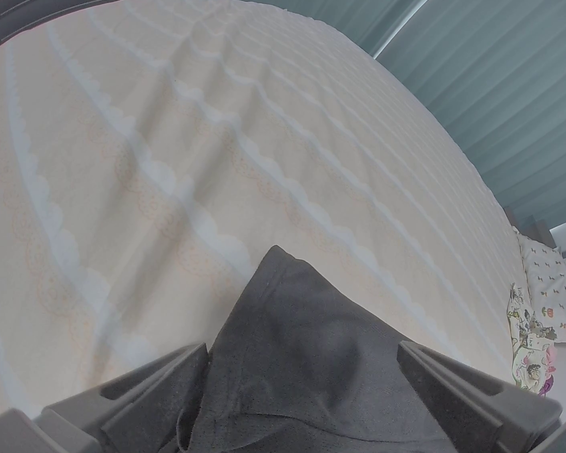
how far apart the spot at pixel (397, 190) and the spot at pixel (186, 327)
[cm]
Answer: ~27.8 centimeters
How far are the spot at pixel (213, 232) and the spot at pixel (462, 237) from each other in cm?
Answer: ~41.9 centimeters
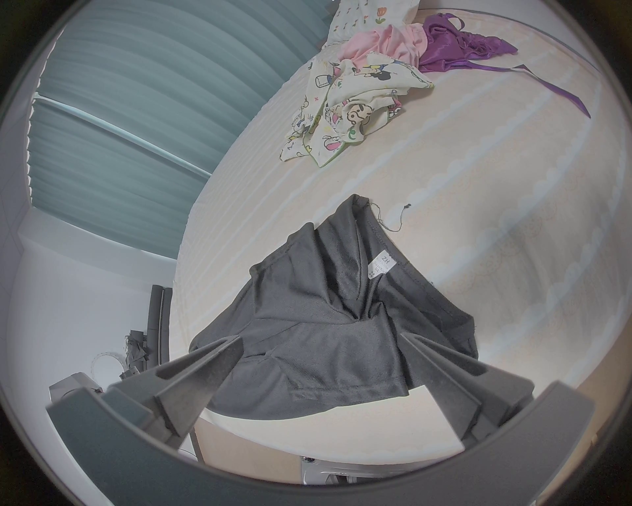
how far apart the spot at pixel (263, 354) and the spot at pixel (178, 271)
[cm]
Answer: ~108.1 centimeters
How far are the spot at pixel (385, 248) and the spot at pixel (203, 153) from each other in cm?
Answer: ~172.9 centimeters
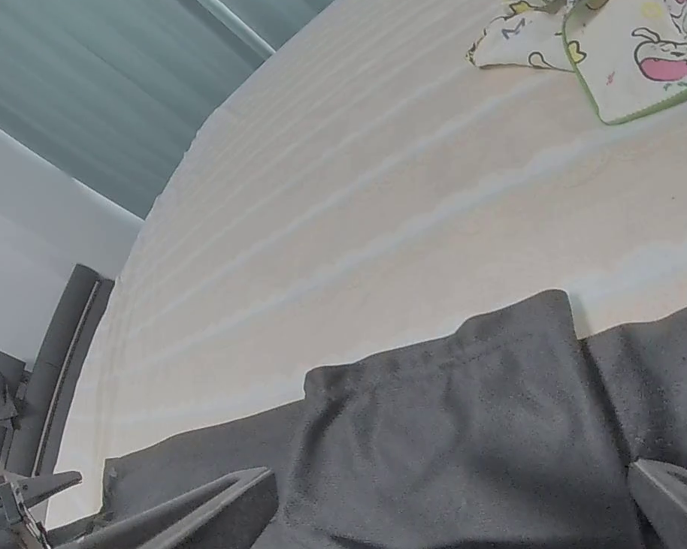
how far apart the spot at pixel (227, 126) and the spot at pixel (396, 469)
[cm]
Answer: ~102.5 centimeters
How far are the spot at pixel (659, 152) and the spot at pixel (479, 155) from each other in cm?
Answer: ~10.6 centimeters
